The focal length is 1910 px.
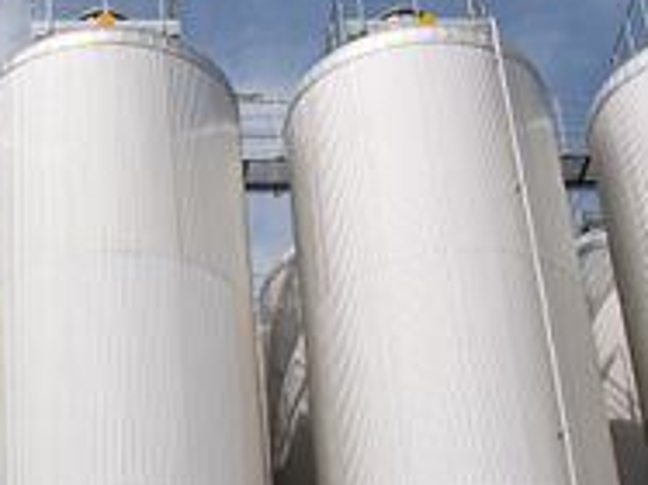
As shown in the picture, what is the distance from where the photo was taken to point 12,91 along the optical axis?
27201 mm

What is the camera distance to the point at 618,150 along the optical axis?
28943mm

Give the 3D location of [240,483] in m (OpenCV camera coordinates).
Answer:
(-1.04, 2.98, 24.12)

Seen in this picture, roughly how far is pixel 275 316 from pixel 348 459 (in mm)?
8776

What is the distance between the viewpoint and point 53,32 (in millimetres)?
28378

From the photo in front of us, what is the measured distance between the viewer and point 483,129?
27120mm

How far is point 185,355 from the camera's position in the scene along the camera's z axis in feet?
80.5

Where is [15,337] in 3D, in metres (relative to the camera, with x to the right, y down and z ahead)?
(-3.96, 1.25, 24.64)

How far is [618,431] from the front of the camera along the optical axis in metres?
31.2

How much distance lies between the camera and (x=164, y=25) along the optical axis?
29.6 metres

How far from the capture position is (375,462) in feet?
80.2

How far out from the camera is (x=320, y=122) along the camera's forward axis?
27912 millimetres

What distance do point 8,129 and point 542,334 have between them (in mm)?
7753

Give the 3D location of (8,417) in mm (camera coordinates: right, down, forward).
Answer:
(-3940, 2224, 24001)
